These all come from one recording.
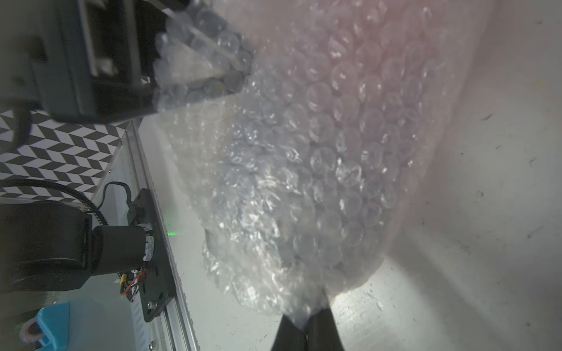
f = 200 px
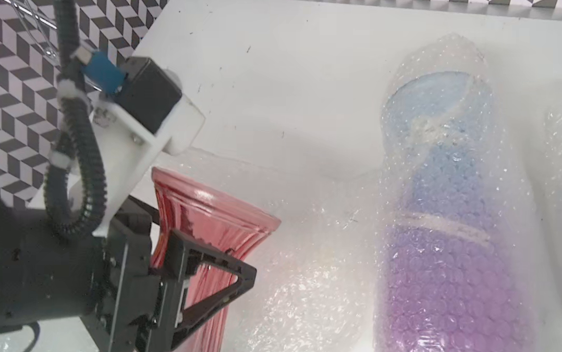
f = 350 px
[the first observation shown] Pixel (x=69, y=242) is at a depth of 234mm.
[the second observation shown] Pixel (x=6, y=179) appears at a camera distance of 552mm.
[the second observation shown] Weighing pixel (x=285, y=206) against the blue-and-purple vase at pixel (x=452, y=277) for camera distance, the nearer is the blue-and-purple vase at pixel (x=452, y=277).
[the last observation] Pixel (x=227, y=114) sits 496mm from the camera.
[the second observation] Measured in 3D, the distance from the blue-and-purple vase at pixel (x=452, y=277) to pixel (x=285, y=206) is 199mm.
